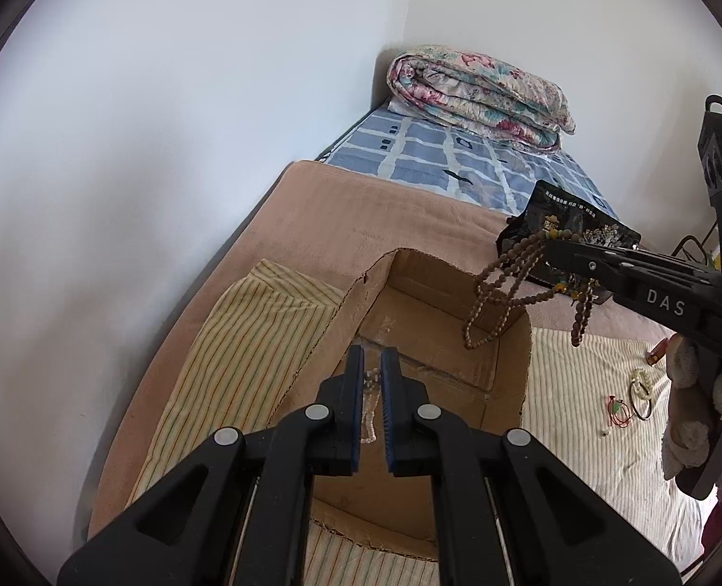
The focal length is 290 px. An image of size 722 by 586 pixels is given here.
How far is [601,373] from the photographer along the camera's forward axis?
296 millimetres

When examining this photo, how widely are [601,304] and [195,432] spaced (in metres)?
0.617

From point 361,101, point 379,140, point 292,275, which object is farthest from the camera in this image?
point 361,101

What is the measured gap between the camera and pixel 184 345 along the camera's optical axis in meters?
0.260

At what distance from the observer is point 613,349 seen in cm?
32.3

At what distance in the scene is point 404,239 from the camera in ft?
1.364

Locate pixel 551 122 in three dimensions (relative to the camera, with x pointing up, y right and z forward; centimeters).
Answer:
(62.5, 70.2, 76.7)

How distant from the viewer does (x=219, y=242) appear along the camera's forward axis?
0.360 metres

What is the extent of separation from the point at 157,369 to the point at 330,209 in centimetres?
33.0

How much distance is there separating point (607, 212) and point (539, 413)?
931mm

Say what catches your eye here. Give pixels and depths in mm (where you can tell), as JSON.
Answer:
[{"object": "white wall", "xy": [178, 149], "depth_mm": 224}, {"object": "open cardboard box", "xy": [509, 361], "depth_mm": 265}, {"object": "striped cloth", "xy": [604, 432]}]

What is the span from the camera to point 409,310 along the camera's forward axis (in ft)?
1.049

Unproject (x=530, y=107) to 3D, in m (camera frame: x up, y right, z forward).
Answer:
(0.665, 0.610, 0.758)

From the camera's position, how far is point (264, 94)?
32.4 centimetres

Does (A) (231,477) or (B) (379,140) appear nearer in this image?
(A) (231,477)

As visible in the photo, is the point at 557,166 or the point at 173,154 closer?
the point at 173,154

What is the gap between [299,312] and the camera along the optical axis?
305mm

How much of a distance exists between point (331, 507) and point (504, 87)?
115.1 centimetres
